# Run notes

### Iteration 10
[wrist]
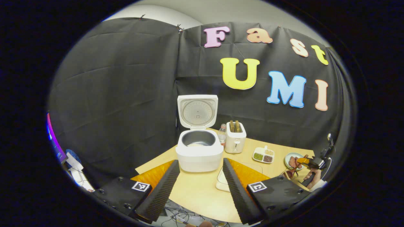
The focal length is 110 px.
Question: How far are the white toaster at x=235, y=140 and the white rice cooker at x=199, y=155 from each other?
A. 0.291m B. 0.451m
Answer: A

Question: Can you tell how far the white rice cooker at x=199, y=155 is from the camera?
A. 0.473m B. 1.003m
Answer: A

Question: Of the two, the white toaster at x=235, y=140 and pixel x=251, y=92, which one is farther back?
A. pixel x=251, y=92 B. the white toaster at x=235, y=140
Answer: A


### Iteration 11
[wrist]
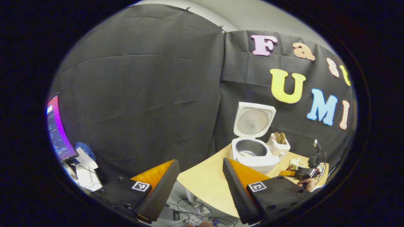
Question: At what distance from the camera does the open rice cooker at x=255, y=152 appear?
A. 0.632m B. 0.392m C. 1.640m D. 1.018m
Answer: A

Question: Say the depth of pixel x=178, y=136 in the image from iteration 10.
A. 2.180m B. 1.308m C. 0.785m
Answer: B

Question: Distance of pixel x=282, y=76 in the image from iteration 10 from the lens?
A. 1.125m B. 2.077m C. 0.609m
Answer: C

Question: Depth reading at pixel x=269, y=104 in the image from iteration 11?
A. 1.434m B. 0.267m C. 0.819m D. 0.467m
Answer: C

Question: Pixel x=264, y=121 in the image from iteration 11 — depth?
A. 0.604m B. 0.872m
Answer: A

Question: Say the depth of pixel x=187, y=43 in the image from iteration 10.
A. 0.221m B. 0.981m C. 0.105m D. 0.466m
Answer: B

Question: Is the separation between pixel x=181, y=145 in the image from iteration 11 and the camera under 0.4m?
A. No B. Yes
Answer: A

